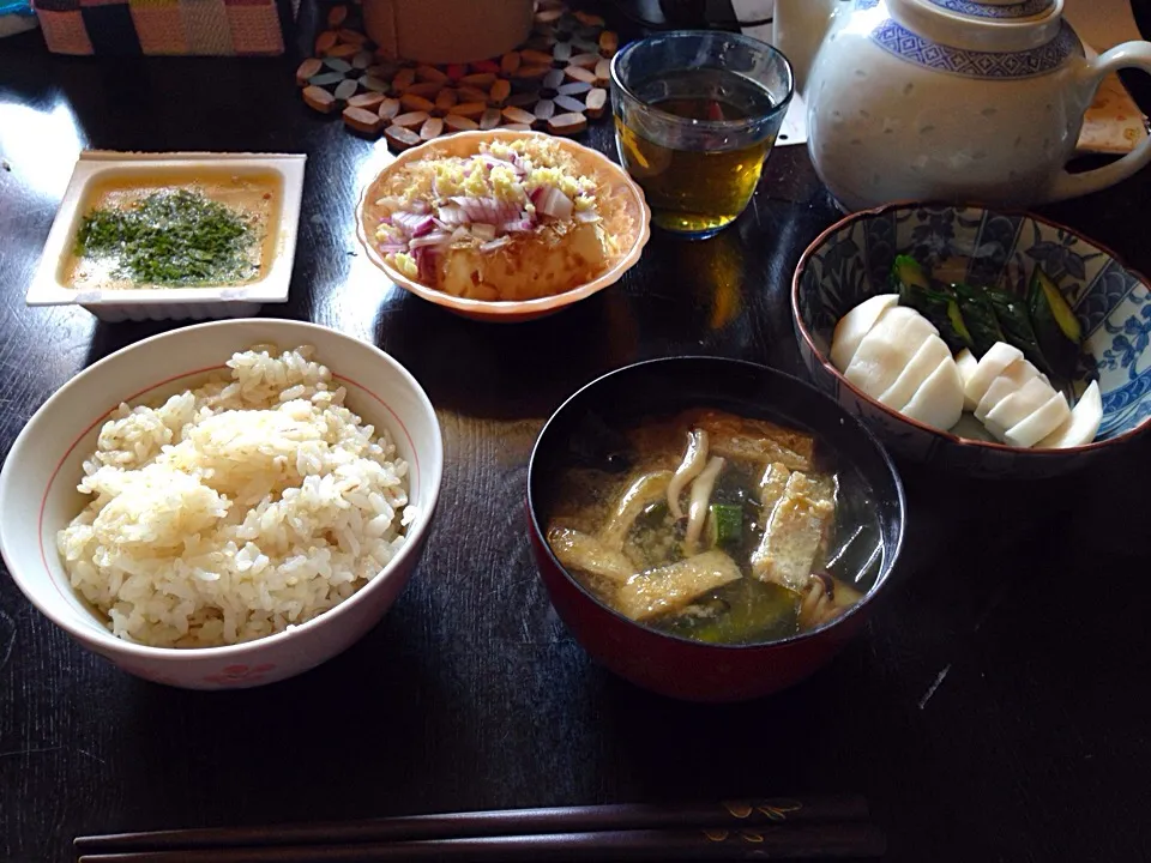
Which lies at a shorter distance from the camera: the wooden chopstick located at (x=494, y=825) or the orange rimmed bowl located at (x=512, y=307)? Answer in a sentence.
The wooden chopstick is closer to the camera.
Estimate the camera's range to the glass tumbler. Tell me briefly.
Close to 51.6 cm.
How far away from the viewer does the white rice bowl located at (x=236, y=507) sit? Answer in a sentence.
It's roughly 39.7 cm from the lens.
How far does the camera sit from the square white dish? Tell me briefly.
Estimated at 48.9 cm.
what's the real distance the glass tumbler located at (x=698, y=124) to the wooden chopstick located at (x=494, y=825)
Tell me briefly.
Roughly 27.9 cm in a straight line.
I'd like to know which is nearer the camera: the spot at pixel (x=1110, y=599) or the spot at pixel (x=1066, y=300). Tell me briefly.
Going with the spot at pixel (x=1110, y=599).
